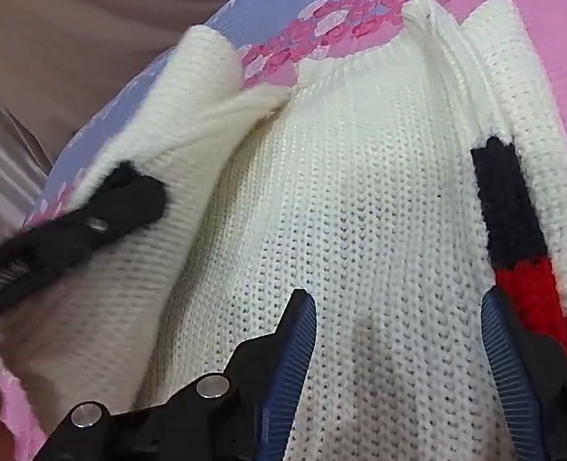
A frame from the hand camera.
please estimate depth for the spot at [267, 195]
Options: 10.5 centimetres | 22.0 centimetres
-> 22.0 centimetres
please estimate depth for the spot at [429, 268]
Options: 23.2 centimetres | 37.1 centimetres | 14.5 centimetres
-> 14.5 centimetres
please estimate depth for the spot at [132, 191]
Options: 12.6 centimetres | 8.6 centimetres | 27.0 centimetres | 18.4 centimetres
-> 18.4 centimetres
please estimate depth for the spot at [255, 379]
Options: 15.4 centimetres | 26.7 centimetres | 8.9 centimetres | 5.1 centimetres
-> 8.9 centimetres
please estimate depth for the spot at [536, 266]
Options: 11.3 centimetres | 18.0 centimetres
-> 11.3 centimetres
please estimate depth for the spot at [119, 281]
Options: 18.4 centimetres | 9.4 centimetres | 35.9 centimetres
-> 18.4 centimetres
